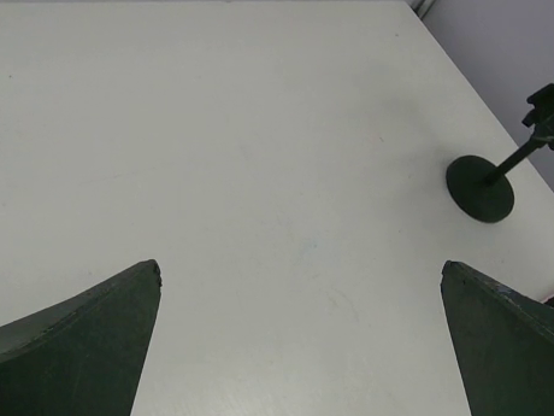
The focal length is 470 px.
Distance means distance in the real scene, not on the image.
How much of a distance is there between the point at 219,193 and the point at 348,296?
18.0cm

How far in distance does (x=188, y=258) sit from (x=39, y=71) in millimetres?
262

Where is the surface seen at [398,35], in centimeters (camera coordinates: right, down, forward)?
(21.6, -30.7, 83.5)

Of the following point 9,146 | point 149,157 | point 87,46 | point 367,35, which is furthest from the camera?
point 367,35

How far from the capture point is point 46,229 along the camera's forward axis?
0.43 m

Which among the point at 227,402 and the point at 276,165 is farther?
the point at 276,165

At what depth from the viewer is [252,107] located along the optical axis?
23.91 inches

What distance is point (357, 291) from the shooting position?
51.9 centimetres

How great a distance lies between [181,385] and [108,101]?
12.33 inches

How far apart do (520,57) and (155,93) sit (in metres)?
0.64

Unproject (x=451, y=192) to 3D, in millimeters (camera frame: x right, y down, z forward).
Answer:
(250, -22, 664)

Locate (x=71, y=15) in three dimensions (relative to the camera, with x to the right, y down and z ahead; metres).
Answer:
(-0.244, -0.229, 0.578)

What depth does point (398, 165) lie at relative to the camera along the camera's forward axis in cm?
65.3

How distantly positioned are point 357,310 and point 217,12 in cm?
45.8

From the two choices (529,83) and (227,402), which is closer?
(227,402)

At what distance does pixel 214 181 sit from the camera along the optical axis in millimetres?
527

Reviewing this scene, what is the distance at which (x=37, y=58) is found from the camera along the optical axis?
0.53 metres

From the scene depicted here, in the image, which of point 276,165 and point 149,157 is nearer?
point 149,157

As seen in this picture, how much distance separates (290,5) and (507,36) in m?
0.39

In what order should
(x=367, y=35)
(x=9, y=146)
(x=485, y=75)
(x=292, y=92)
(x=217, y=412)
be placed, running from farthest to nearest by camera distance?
(x=485, y=75)
(x=367, y=35)
(x=292, y=92)
(x=9, y=146)
(x=217, y=412)

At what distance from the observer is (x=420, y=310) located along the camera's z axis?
21.16 inches

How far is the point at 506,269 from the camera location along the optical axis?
62.4 centimetres

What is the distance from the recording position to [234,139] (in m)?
0.57
